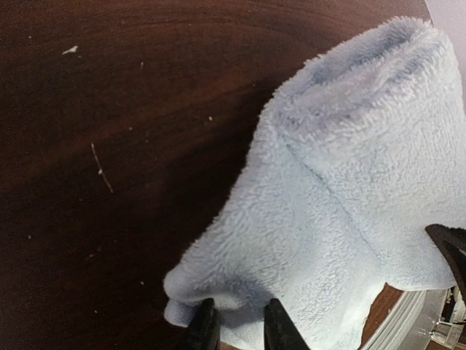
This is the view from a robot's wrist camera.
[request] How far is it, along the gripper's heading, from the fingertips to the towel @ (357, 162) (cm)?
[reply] approx. 1.8cm
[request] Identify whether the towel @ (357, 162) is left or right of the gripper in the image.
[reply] right
